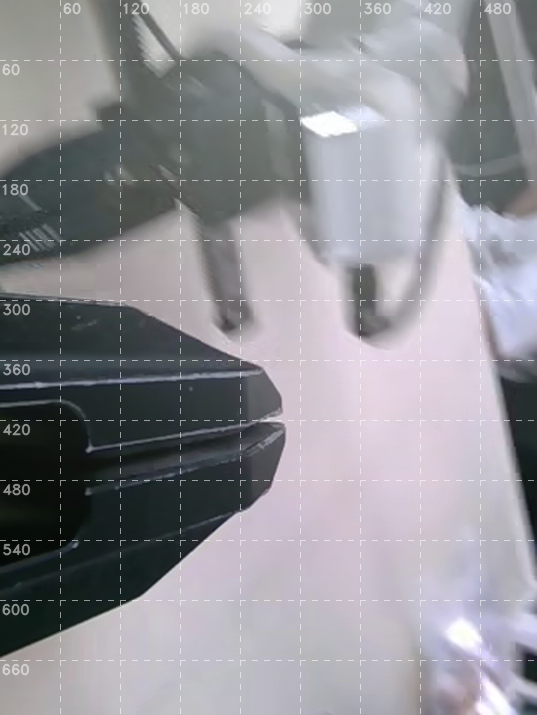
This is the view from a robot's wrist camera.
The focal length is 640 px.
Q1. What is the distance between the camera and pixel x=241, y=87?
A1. 18.8 cm

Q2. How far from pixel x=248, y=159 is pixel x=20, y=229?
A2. 6.7 cm

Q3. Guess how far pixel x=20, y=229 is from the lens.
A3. 16.9 cm

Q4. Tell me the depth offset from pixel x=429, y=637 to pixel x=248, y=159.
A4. -31.7 cm

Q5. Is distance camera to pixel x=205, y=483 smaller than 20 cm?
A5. yes

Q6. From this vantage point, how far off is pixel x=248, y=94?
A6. 18.6 cm

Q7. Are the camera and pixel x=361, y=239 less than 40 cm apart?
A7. yes

